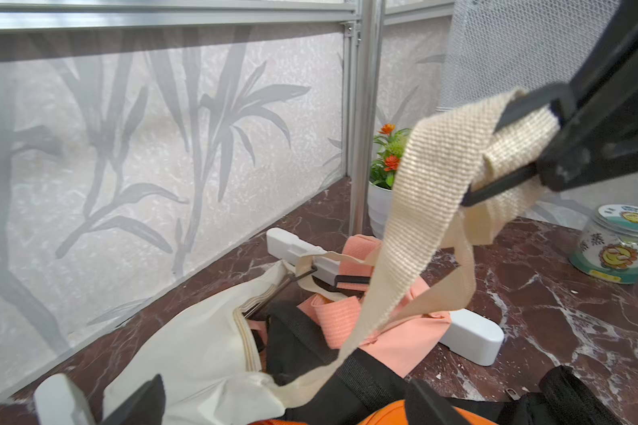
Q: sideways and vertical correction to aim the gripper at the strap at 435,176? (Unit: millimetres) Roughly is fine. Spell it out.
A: fifty-three millimetres right, sixty-four millimetres up
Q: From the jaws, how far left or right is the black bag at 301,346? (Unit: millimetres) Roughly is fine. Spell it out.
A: seventeen millimetres right
